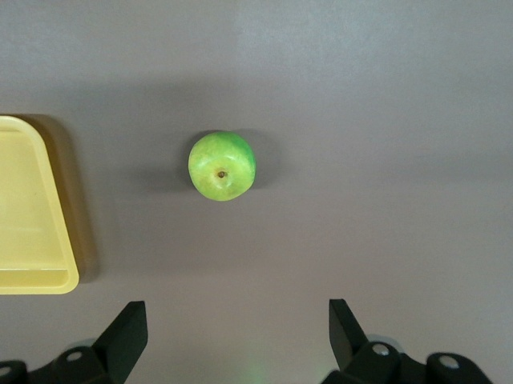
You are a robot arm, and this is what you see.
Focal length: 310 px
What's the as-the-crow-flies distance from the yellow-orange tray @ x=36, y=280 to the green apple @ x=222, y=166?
358 millimetres
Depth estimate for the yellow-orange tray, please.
465 millimetres
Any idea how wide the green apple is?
77 millimetres
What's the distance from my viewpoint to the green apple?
347 millimetres
